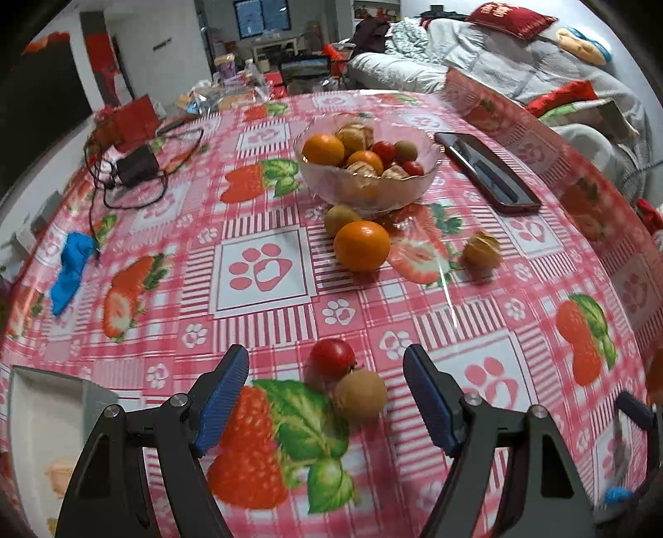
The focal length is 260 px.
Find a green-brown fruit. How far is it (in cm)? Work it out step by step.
Location: (340, 218)
Endpoints: (324, 227), (352, 210)
Apparent span = √((352 - 324)² + (227 - 210)²) = 33 px
True span ≈ 2.3 cm
Depth = focal length · true span / apparent span = 260 · 2.3 / 33 = 18.1 cm
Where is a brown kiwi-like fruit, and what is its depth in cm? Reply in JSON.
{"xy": [359, 395], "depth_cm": 10.6}
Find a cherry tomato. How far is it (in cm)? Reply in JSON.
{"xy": [332, 356], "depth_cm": 12.3}
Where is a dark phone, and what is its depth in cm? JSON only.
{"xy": [487, 171], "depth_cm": 22.4}
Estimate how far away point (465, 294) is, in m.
0.155
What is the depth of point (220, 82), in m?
0.697
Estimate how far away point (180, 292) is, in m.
0.173
